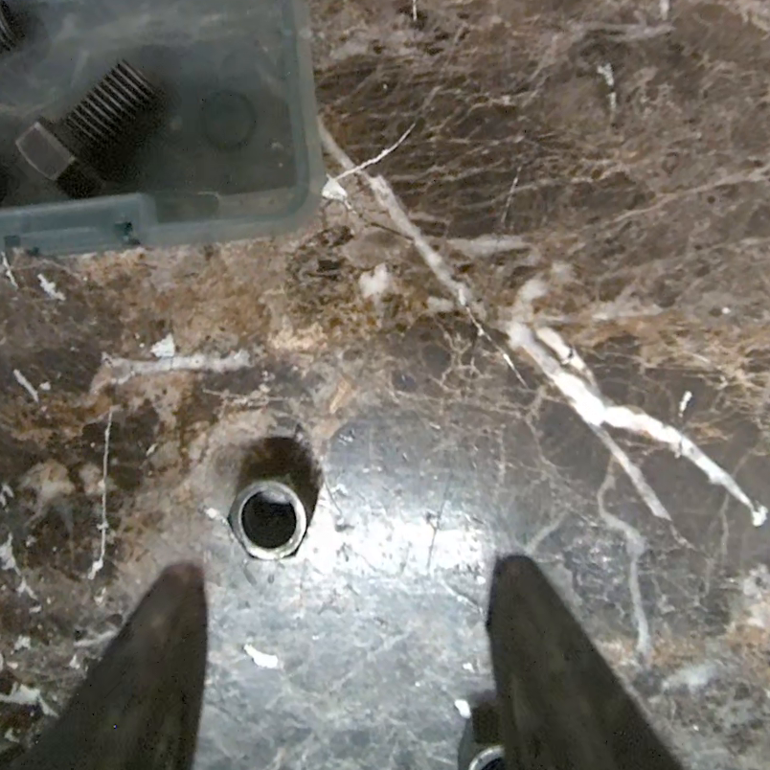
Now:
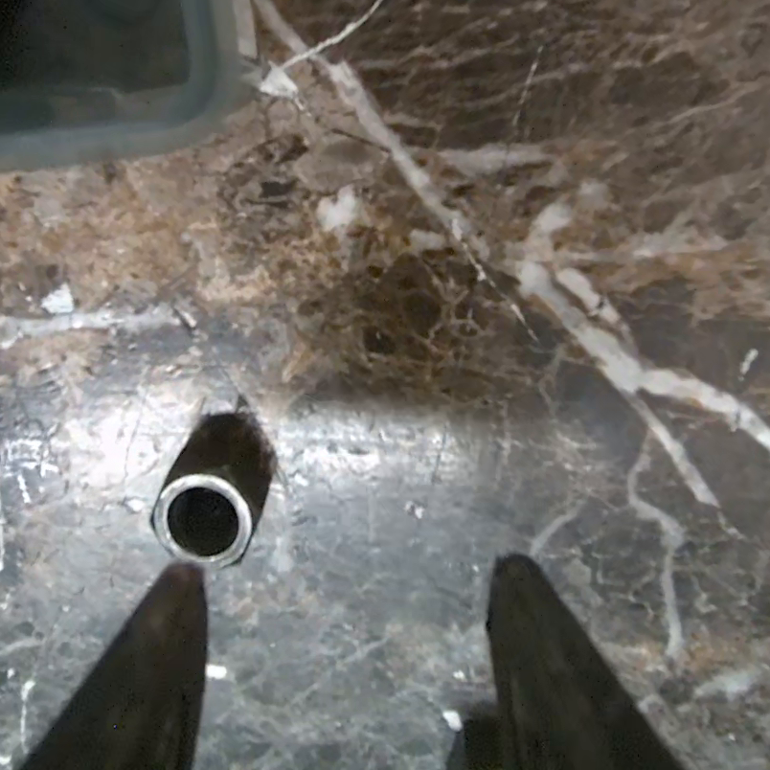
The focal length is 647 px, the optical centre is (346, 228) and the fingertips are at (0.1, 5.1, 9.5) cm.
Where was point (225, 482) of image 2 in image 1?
[287, 488]
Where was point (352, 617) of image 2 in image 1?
[381, 612]
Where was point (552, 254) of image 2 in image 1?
[532, 316]
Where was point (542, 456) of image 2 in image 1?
[530, 476]
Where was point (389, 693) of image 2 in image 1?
[410, 683]
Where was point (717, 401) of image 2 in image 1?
[663, 433]
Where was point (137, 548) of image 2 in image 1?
[209, 549]
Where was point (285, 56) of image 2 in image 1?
[339, 171]
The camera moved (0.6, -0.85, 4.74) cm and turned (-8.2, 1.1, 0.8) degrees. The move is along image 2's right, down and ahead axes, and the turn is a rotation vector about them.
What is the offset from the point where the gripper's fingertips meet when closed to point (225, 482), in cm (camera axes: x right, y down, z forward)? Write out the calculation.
Match in image 1: (287, 488)
Lens distortion: small
With the camera's turn undone = (287, 488) rotated by (8.2, -1.1, -0.8) degrees = (280, 387)
Shift in y = 387 - 482 = -95 px
Pixels from centre = 387 - 228 = 159 px
Depth = (focal length * move down - pixels from centre * move ahead) / shift = (647 * (-0.85) - 159 * 4.74) / (-95) = (-549.95 - 753.66) / (-95) = -1303.61 / (-95) = 13.7 cm
Right of the camera ~ -2.6 cm
Down from the camera ~ 5.0 cm
Offset = (right, down, depth) - fingertips = (-2.6, 5.0, 13.7) - (0.1, 5.1, 9.5) = (-2.7, -0.1, 4.2) cm
If I closed now, would that point be between the fingertips? no
